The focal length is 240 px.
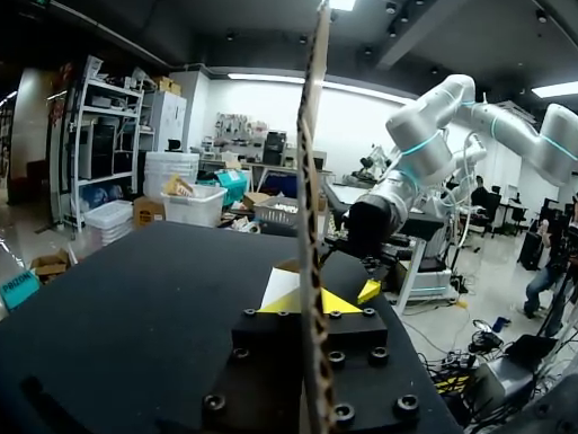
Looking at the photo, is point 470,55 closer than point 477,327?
No

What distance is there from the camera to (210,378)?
8.88 inches

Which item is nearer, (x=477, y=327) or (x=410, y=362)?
(x=410, y=362)

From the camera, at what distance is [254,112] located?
4.781 m

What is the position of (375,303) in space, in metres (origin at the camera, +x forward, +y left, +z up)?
(0.423, -0.166, -0.173)

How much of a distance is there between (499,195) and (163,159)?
5986 millimetres

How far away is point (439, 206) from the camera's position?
5.374 feet

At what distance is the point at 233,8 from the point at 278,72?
173.6 centimetres

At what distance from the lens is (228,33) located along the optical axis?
357.0 centimetres

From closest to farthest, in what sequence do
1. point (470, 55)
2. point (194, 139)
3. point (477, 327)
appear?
point (477, 327)
point (470, 55)
point (194, 139)

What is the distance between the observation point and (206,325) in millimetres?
320

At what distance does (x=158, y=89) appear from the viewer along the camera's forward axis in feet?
10.548

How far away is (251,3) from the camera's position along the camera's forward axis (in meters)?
2.532

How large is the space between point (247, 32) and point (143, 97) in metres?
2.310

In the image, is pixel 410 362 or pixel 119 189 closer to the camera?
pixel 410 362

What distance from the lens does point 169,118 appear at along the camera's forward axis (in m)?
3.579

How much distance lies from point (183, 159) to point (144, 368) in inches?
68.71

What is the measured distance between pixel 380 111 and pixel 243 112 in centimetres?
301.3

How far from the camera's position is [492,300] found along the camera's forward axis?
1.613 metres

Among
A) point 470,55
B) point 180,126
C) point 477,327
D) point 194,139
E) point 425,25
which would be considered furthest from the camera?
point 194,139

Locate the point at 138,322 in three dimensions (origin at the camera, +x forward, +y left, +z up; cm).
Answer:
(28.3, 23.2, -16.2)

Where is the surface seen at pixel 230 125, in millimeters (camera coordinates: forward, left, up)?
(4838, 1315, 1973)

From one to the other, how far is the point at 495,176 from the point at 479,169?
0.561 meters
